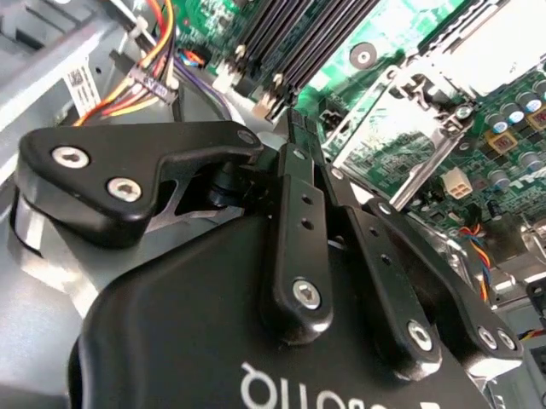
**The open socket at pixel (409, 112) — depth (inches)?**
About 6.3 in

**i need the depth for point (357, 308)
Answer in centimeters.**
About 8.2 cm

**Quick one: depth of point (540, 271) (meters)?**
About 0.198 m

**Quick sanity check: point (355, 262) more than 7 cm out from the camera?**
Yep

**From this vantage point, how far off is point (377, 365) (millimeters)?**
About 71 mm

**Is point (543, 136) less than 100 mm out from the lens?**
Nope

